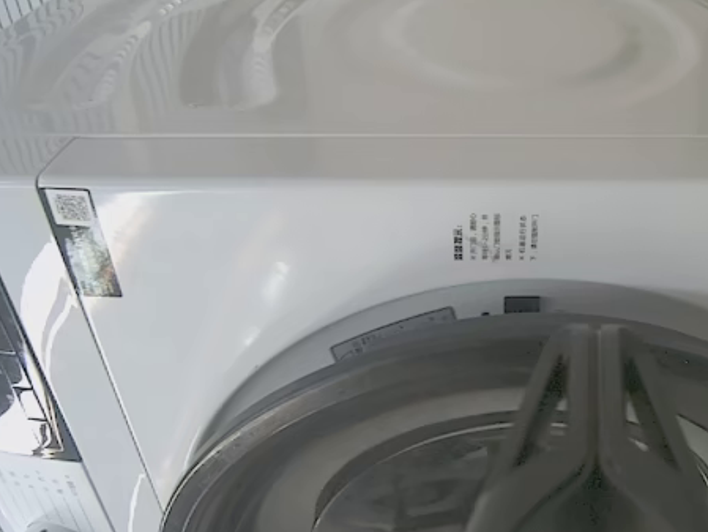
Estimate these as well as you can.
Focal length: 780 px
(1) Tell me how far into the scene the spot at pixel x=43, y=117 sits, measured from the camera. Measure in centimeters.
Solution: 52.5 cm
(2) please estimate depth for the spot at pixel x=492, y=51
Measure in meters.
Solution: 0.578 m
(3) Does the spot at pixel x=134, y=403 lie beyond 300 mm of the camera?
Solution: Yes
